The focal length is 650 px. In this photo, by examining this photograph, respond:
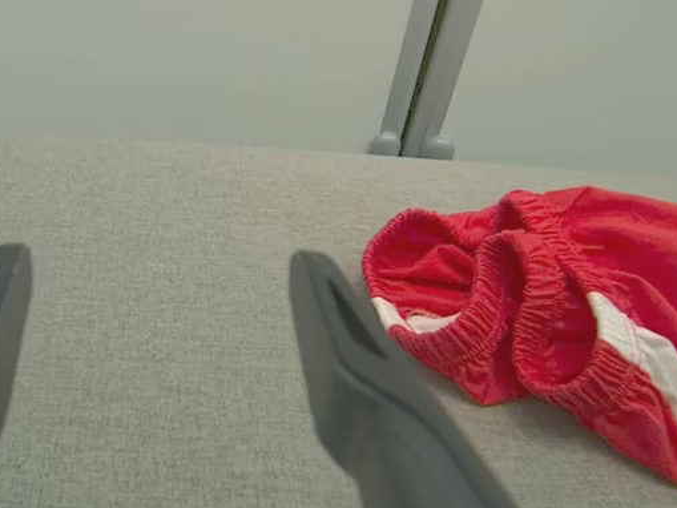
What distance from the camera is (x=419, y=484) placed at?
0.239 feet

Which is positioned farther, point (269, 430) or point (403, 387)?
point (269, 430)

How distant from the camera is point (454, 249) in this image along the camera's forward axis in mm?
313

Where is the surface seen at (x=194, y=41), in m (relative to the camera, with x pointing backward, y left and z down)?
(-0.775, 0.170, -0.261)

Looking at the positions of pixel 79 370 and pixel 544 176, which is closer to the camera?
pixel 79 370

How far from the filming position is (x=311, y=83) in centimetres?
84.4

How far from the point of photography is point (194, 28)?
0.766m

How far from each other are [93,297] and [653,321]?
0.225m

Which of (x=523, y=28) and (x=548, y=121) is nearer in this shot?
(x=523, y=28)

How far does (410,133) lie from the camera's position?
3.040 ft

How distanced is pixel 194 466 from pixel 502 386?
5.07 inches

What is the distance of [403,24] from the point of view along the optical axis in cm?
83.5

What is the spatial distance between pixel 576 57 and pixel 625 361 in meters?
0.720

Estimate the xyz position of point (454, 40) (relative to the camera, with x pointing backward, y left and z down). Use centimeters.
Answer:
(-86.1, -13.6, -26.2)

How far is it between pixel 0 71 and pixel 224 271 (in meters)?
0.590

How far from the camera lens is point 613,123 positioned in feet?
3.177

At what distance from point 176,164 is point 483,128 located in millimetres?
597

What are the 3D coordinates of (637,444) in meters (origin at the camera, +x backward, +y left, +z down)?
(-0.278, -0.106, 0.070)

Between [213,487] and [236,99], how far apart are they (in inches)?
26.50

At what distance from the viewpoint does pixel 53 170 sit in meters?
0.381

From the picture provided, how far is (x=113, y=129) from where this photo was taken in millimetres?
807

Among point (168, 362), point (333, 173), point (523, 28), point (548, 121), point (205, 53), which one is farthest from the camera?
point (548, 121)

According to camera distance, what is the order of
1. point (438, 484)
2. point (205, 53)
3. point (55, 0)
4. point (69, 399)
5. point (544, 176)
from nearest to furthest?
point (438, 484) → point (69, 399) → point (544, 176) → point (55, 0) → point (205, 53)
